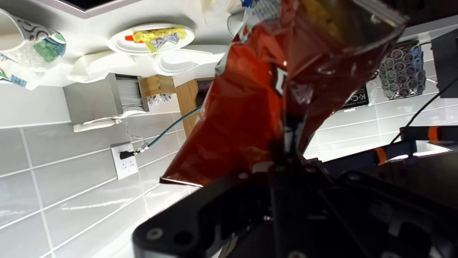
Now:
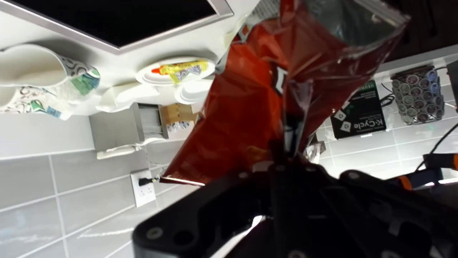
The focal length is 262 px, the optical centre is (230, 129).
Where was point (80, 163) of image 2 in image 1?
[56, 136]
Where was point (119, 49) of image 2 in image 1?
[85, 11]
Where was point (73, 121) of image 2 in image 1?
[44, 92]
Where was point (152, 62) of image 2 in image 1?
[124, 28]
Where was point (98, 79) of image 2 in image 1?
[63, 45]
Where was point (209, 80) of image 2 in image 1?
[189, 50]
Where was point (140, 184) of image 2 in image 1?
[121, 157]
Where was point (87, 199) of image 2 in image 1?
[65, 172]
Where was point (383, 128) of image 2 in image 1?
[366, 103]
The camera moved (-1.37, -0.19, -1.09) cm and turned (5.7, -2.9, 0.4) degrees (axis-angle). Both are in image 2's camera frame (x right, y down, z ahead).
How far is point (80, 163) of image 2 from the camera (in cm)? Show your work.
Same point in image 1: (56, 136)
Lens distortion: small
Corrected for the turn = (56, 136) rotated by (-5.7, 2.9, -0.4) degrees = (73, 163)
Disparity in x = 73 − 80 = -7 px, too small to triangulate
Depth ≈ 74.1 cm
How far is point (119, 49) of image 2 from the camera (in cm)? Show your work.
Same point in image 1: (85, 11)
Lens distortion: small
Corrected for the turn = (85, 11) rotated by (-5.7, 2.9, -0.4) degrees = (106, 45)
Disparity in x = 106 − 119 = -13 px
Pixels from centre = 106 − 230 = -124 px
Depth = (focal length × move right − pixels from centre × move ahead) ÷ disparity = (262 × (-1.37) − (-124) × (-1.09)) ÷ (-13) = (-358.94 − 135.16) ÷ (-13) = -494.1 ÷ (-13) = 38.0 cm
